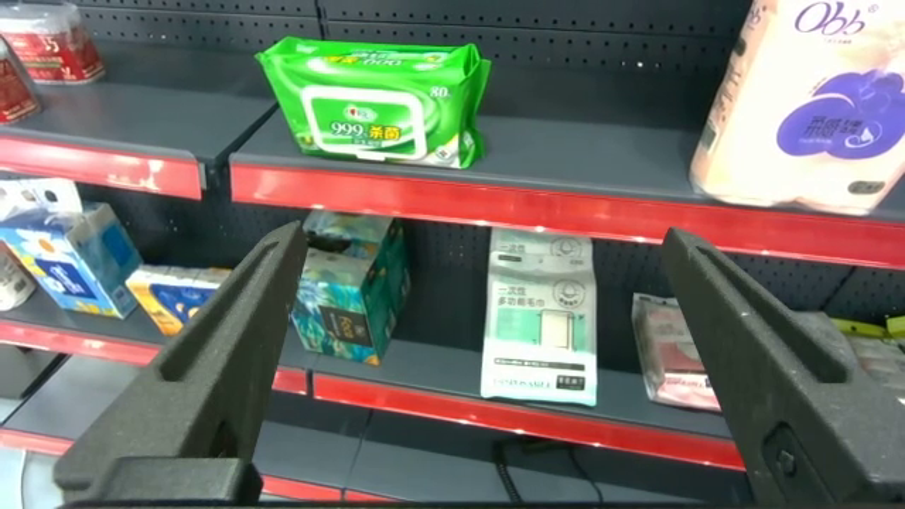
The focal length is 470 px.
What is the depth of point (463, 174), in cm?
43.5
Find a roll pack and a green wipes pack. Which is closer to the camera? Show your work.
Roll pack: pixel (799, 105), depth ≈ 34.9 cm
Green wipes pack: pixel (376, 103), depth ≈ 39.7 cm
Depths: 34.9 < 39.7
Closer: roll pack
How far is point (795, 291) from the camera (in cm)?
78.0
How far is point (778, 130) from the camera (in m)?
0.362
